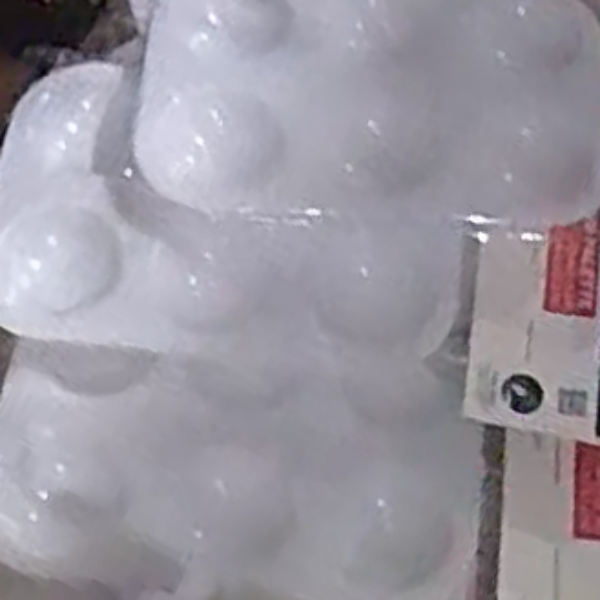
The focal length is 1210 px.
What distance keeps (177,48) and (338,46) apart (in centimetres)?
4.4

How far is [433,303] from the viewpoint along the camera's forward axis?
304 mm

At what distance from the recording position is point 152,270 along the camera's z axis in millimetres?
313

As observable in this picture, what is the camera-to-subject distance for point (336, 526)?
0.30 metres

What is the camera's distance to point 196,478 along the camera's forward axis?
0.992 ft

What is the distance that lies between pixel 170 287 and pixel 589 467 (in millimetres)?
116

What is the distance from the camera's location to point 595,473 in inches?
11.68

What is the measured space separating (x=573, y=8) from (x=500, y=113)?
0.150 feet

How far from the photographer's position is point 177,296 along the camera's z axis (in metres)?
0.31

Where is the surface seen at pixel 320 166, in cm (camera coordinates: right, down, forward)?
(0.5, -3.5, 31.5)

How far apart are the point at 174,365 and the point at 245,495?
0.122 feet

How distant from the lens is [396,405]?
0.30m

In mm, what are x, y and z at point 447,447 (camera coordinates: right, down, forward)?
(37, 37, 298)

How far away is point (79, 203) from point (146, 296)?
0.108 feet

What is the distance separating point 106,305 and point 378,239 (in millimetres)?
71

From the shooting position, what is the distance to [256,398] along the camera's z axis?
11.97 inches

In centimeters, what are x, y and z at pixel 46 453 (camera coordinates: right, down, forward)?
(-6.4, 3.9, 30.7)

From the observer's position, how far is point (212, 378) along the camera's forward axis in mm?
305
